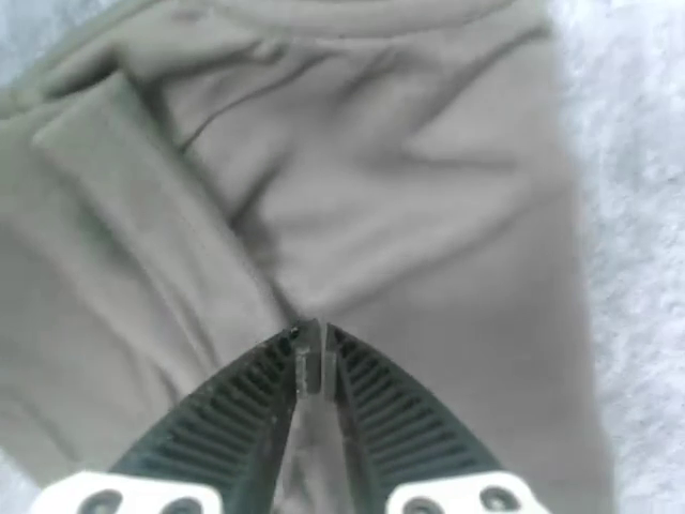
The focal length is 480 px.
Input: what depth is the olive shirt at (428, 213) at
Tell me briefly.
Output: Roughly 13.3 centimeters from the viewpoint.
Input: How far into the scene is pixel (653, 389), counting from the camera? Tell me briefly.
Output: Somewhere near 17.2 centimeters.
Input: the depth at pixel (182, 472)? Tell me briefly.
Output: Somewhere near 7.9 centimeters.
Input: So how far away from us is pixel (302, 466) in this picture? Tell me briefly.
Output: 16.1 centimeters from the camera.
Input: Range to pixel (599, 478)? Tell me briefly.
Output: That's 17.7 centimeters.
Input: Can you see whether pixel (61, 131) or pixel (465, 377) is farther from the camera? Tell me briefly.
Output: Farther: pixel (465, 377)
